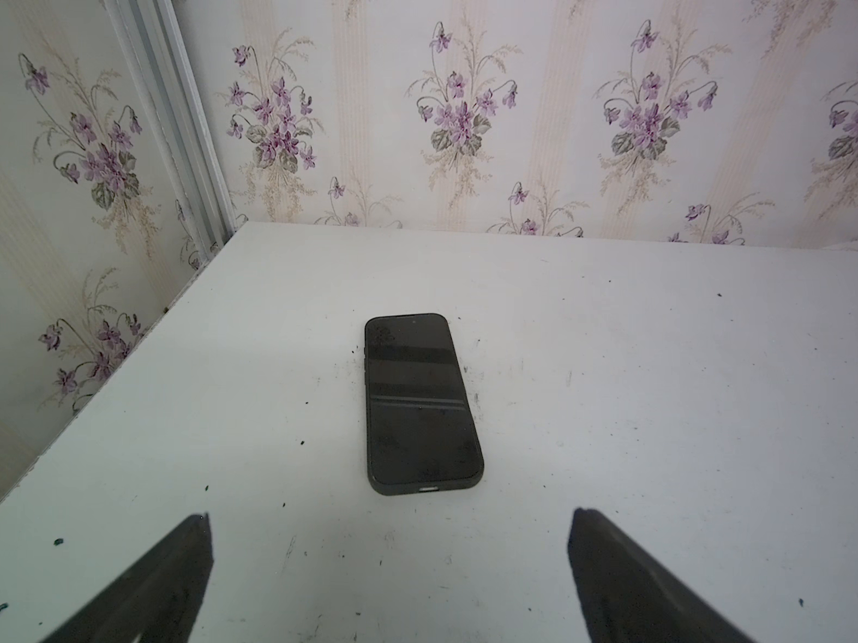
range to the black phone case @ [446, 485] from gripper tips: 0.143 m
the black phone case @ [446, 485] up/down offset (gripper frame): down by 0.097 m
